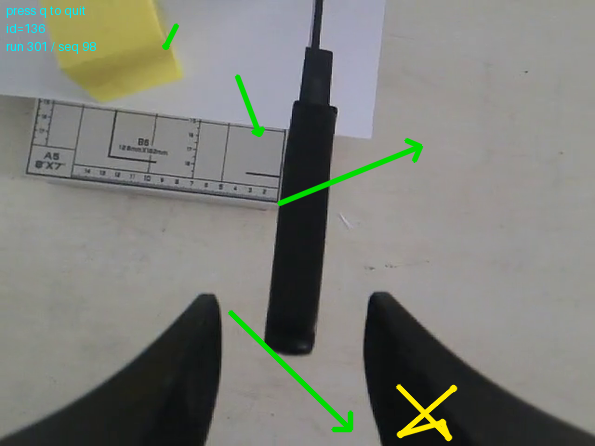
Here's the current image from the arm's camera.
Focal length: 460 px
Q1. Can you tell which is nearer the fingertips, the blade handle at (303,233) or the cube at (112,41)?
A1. The blade handle.

